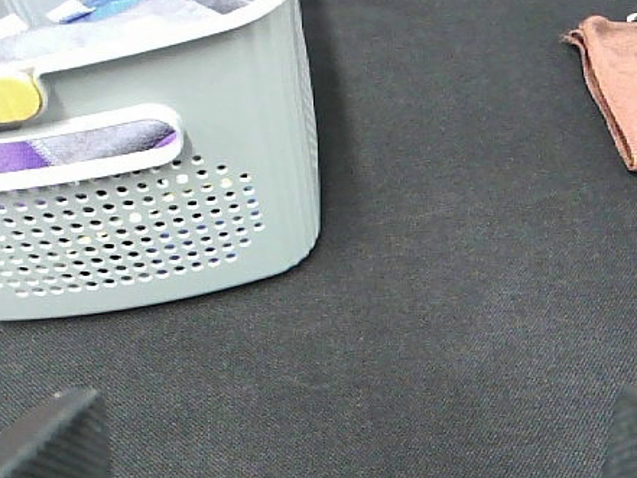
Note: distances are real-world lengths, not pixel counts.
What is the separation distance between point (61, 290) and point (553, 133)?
0.34 metres

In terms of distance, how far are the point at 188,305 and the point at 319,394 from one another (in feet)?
0.34

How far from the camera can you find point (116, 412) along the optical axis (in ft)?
1.29

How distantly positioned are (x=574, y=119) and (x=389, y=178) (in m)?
0.14

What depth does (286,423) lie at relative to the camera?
0.38m

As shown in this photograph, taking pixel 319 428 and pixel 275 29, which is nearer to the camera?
pixel 275 29

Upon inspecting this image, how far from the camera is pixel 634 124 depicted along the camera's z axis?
465mm

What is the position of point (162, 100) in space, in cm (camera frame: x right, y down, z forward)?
(-6.7, -6.0, 31.4)

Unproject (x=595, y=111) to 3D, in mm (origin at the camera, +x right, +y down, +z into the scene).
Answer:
(199, -91, 504)

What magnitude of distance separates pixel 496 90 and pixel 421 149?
0.279 ft

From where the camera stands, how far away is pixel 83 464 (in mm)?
103

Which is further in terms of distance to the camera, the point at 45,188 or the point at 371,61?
the point at 371,61

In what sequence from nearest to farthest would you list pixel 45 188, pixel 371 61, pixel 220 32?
1. pixel 220 32
2. pixel 45 188
3. pixel 371 61

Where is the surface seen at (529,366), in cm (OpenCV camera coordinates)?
(11.4, 6.9, 38.0)

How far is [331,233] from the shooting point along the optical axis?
1.502 feet

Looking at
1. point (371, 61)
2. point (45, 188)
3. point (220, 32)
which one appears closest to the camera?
point (220, 32)

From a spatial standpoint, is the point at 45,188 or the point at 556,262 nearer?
the point at 45,188

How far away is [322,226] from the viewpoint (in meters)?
0.46

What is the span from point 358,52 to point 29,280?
1.034 feet

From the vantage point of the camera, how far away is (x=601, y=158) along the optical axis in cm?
47.4

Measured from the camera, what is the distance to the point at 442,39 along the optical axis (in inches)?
22.90

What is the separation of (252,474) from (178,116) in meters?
0.18

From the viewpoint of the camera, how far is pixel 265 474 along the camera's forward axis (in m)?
0.36
